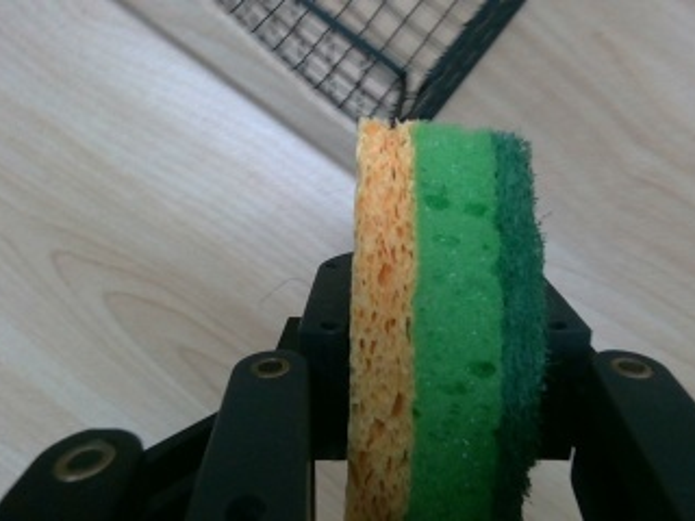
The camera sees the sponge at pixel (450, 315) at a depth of 64 millimetres.
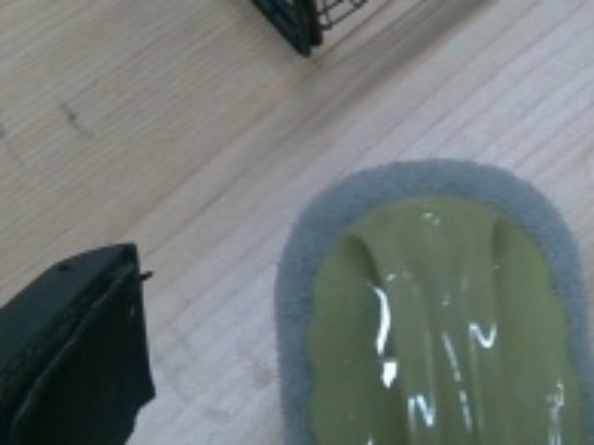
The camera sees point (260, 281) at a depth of 195 millimetres.
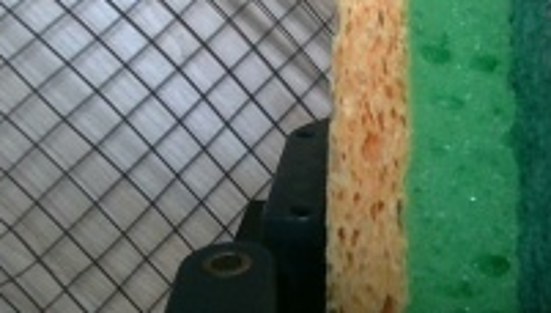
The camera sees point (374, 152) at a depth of 68 millimetres.
